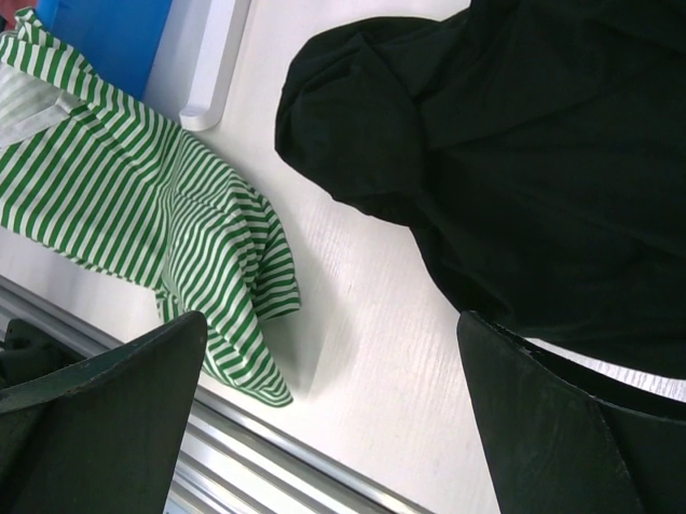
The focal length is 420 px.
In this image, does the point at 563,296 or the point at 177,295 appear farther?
the point at 177,295

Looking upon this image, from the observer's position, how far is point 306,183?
1.211 feet

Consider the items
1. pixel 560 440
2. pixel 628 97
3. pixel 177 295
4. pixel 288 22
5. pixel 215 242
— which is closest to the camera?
pixel 560 440

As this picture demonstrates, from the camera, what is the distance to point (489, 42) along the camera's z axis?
0.844 ft

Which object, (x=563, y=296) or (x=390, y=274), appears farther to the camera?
(x=390, y=274)

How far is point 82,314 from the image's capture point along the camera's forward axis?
490 millimetres

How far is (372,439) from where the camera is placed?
1.084 ft

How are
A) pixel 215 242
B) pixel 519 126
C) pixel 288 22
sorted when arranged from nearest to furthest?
pixel 519 126 → pixel 215 242 → pixel 288 22

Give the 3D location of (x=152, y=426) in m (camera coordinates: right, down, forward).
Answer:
(-0.048, 0.042, 0.104)

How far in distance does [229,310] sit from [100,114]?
0.217 meters

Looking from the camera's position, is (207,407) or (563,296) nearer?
(563,296)

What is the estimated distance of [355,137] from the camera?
30.1cm

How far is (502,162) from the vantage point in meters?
0.276

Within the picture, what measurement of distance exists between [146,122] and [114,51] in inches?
3.75

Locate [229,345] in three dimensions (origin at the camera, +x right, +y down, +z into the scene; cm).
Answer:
(-8.3, 6.5, 30.7)

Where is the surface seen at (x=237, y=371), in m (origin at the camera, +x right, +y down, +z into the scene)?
(-0.076, 0.082, 0.303)

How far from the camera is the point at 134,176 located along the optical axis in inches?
15.68

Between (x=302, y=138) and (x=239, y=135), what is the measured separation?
0.354 ft

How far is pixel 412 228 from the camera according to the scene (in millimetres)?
317

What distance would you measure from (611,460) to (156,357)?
0.324ft

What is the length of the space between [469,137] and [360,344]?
0.175m

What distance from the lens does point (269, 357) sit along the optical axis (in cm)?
30.6

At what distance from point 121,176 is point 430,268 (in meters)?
0.295
